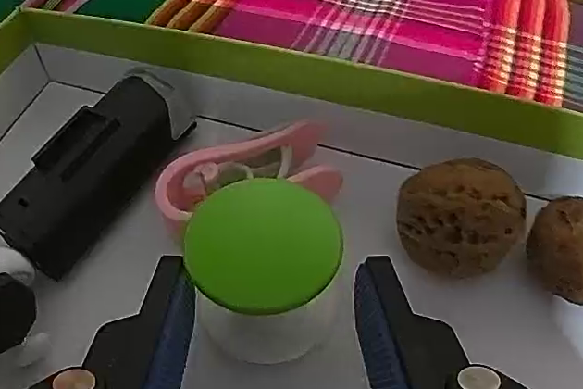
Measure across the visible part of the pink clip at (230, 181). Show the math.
Physical size ≈ 4.1 cm
Edges: (156, 199), (303, 164)
Size in pixels = √((303 − 156)² + (199 − 164)²) = 151 px
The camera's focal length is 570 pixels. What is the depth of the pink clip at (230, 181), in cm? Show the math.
Depth = focal length × physical size / size in pixels = 570 × 4.1 / 151 = 15.5 cm
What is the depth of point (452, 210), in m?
0.123
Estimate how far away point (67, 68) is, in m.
0.193
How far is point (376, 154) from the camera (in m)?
0.160
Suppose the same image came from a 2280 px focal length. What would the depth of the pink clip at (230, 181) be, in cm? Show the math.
Depth = focal length × physical size / size in pixels = 2280 × 4.1 / 151 = 61.9 cm
